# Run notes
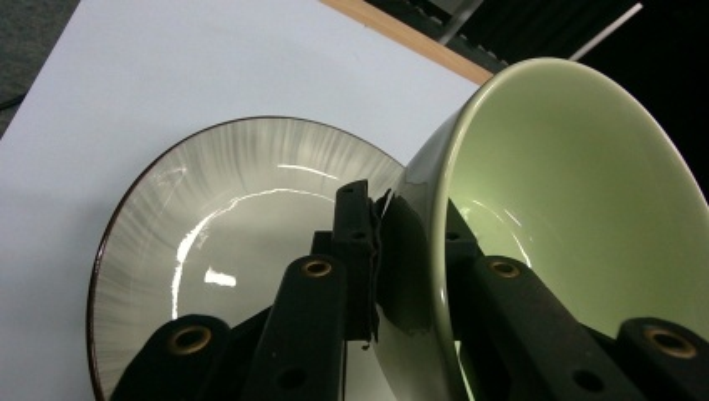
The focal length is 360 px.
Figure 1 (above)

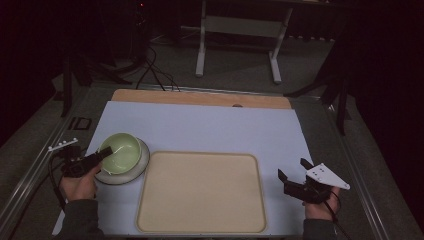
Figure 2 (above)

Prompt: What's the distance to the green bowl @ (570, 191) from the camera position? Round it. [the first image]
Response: 0.17 m

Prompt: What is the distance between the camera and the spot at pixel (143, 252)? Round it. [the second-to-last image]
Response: 0.13 m

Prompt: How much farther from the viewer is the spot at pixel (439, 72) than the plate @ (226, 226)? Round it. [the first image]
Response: 0.23 m

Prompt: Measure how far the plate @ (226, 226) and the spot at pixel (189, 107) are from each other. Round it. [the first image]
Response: 0.08 m

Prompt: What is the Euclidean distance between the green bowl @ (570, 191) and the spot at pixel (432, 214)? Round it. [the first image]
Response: 0.13 m

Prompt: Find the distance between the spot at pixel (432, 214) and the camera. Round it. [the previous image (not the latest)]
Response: 0.08 m

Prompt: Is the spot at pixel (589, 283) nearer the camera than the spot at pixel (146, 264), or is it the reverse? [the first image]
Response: the spot at pixel (146, 264)

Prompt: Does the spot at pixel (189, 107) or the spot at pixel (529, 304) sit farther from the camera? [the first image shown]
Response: the spot at pixel (189, 107)

